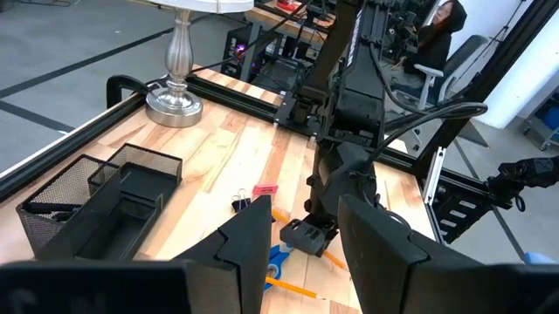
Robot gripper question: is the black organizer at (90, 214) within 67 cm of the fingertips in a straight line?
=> yes
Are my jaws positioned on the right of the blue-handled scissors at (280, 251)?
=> yes
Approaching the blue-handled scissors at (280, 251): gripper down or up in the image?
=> down
